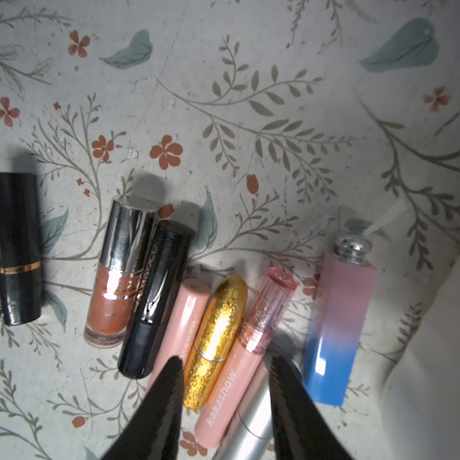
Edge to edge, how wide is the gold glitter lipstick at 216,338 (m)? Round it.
Approximately 0.02m.

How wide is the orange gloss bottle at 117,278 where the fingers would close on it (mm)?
About 22mm across.

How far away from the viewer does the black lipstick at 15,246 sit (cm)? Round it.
Around 14cm.

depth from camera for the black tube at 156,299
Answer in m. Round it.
Maybe 0.14m.

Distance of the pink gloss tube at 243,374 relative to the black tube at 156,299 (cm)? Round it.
About 6cm apart.

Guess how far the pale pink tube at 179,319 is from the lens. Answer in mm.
That's 139mm.

